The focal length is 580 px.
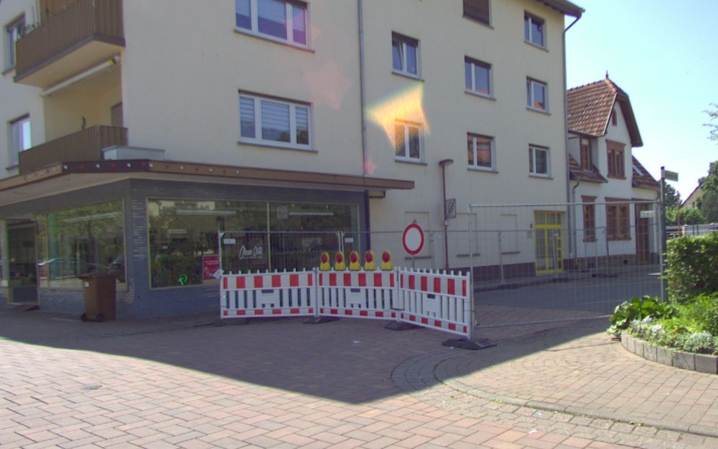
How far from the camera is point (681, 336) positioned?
639cm

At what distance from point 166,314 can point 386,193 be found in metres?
7.90

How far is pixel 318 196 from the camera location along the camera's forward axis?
16.9 meters

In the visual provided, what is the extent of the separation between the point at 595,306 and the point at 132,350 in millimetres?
10009

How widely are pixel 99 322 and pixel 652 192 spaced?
30261 mm

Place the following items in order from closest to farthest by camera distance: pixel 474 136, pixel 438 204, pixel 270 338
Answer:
1. pixel 270 338
2. pixel 438 204
3. pixel 474 136

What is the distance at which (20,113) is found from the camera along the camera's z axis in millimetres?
18046

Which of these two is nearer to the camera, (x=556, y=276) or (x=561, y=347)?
(x=561, y=347)

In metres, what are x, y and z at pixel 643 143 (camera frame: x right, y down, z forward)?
(15.74, -4.38, 30.93)

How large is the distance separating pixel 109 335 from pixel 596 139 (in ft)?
80.5

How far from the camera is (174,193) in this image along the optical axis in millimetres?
14206

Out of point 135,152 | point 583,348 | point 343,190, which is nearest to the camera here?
point 583,348

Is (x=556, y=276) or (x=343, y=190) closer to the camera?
(x=343, y=190)

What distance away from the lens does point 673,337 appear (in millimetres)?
6460

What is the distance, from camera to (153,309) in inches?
539

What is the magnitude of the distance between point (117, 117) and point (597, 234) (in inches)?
859

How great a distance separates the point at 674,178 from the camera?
9467 millimetres

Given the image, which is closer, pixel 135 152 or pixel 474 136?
pixel 135 152

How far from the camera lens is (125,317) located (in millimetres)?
13696

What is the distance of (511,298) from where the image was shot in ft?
53.4

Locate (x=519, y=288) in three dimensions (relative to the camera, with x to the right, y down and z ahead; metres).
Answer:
(5.51, 2.14, 19.36)

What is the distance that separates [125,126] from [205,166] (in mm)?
4721

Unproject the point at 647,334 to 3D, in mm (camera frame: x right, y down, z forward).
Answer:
(3585, 1330, 6879)
